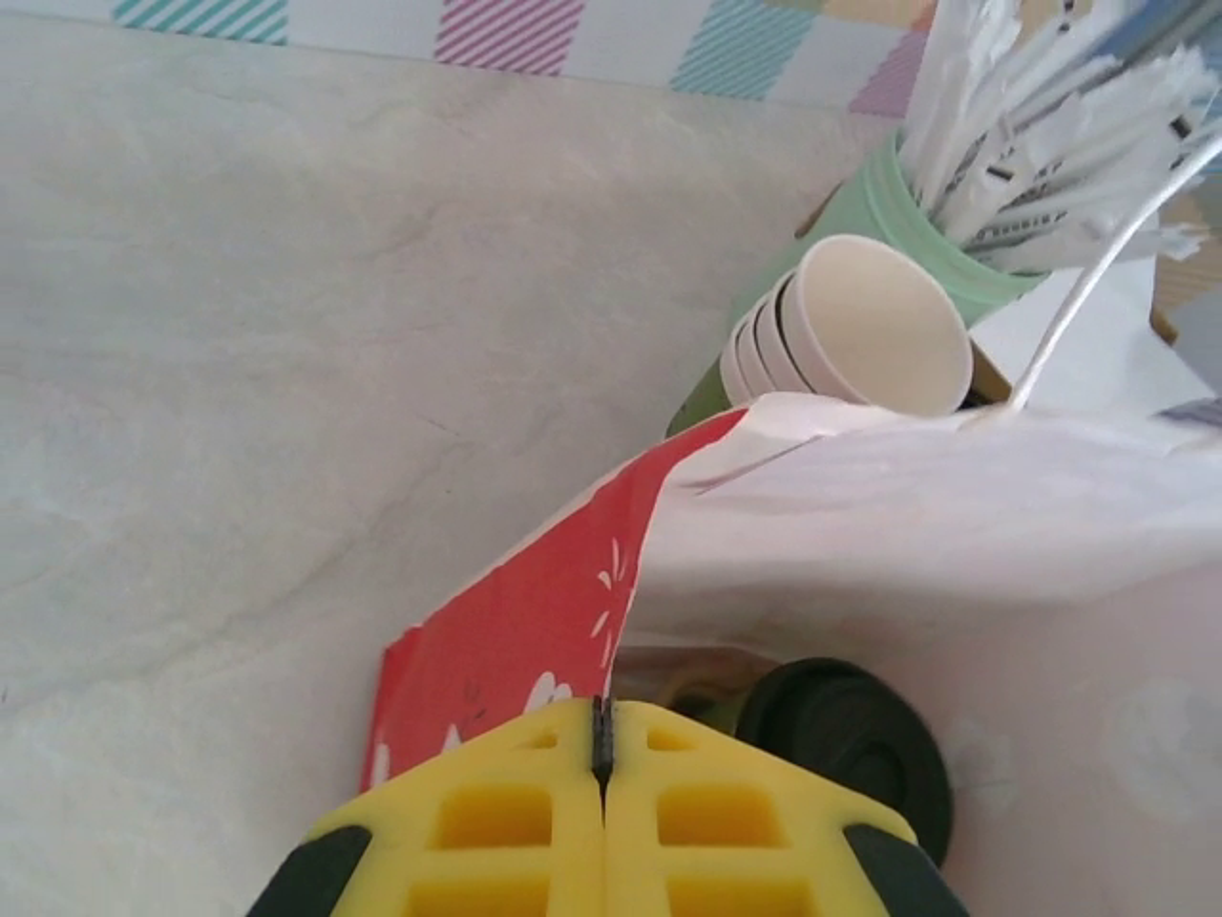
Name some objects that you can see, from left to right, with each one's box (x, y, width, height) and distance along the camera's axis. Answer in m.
- green cup: [666, 359, 65, 78]; 0.361 m
- white paper cup: [718, 317, 36, 90]; 0.335 m
- green cup: [733, 134, 313, 193]; 0.363 m
- white paper cup: [735, 309, 42, 88]; 0.320 m
- white paper cup: [752, 273, 61, 121]; 0.308 m
- white paper cup: [779, 235, 193, 181]; 0.344 m

